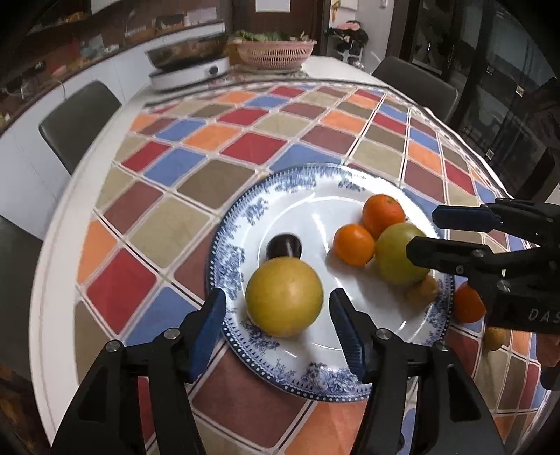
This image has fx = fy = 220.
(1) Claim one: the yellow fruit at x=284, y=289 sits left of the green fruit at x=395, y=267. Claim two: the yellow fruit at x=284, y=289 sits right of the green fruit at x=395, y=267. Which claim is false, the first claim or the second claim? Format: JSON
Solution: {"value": "the second claim"}
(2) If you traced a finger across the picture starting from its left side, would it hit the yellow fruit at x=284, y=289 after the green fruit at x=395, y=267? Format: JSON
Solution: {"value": "no"}
